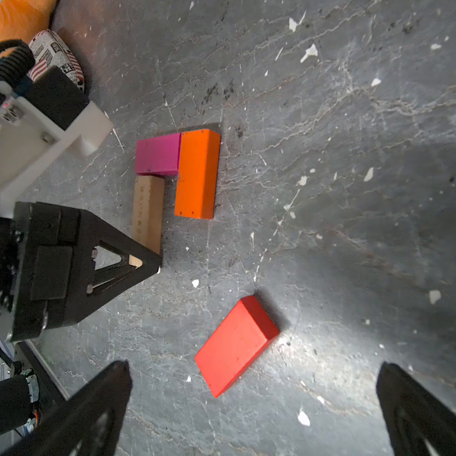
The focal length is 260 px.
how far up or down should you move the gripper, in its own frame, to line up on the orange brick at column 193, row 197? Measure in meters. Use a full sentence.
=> In the gripper frame, the vertical correction needed to align with the orange brick at column 193, row 197 is 0.024 meters up.
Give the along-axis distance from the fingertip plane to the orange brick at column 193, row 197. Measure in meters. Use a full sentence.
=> In the gripper's forward direction, the gap from the tips to the orange brick at column 193, row 197 measures 0.114 meters.
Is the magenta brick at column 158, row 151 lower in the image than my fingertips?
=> No.
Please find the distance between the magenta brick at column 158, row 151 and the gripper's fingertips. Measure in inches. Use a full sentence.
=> The magenta brick at column 158, row 151 sits 7.1 inches from the gripper's fingertips.
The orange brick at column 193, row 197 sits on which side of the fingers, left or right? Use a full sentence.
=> Horizontally, the orange brick at column 193, row 197 is offset from the gripper to the left.
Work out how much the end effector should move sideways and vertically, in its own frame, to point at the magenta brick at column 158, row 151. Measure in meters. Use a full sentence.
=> To center the magenta brick at column 158, row 151 on the tool axis, the gripper moves 0.084 meters left and 0.047 meters up.
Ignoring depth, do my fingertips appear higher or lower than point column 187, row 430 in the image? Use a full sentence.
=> The fingertips are higher in the image.
